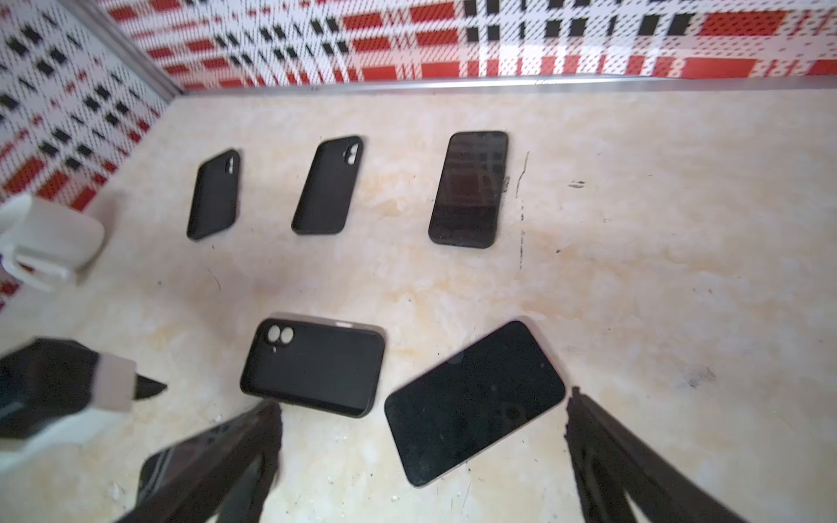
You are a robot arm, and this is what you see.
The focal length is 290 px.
remaining TCP advance to the black soft phone case at (321, 373) ... 0.15 m.
sideways offset of the black soft phone case at (321, 373) from fingertips ... 0.10 m to the left.
